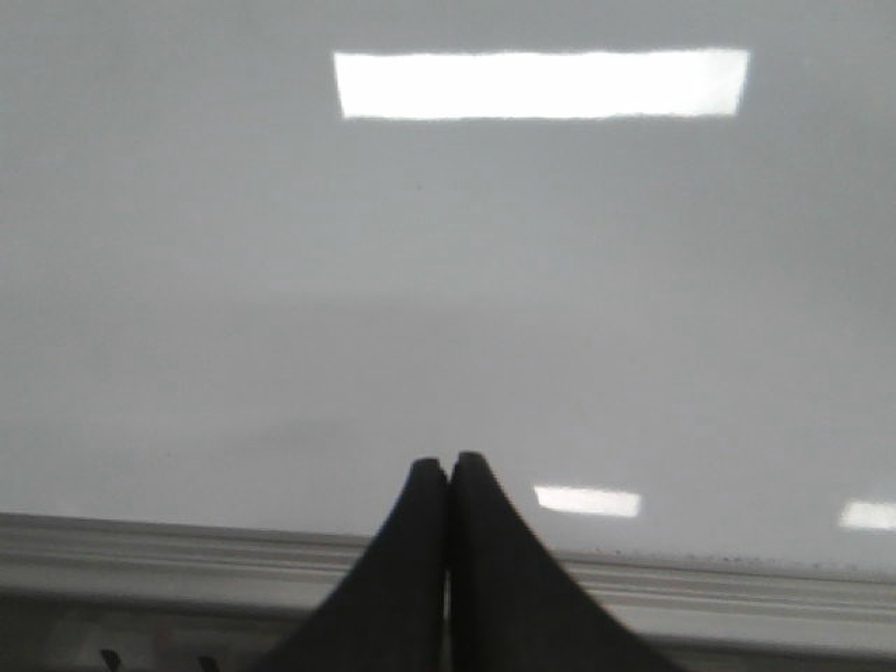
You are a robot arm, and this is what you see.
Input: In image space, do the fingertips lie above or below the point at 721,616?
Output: The fingertips appear above the point at 721,616 in the shot.
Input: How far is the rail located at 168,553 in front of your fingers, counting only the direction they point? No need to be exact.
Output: Close to 5cm.
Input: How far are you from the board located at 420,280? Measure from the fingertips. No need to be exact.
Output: Around 8cm to the board located at 420,280.
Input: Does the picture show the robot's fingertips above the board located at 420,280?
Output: No.
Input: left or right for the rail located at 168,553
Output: The answer is left.
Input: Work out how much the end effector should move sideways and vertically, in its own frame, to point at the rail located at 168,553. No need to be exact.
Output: Move the gripper 7cm left and 5cm down.
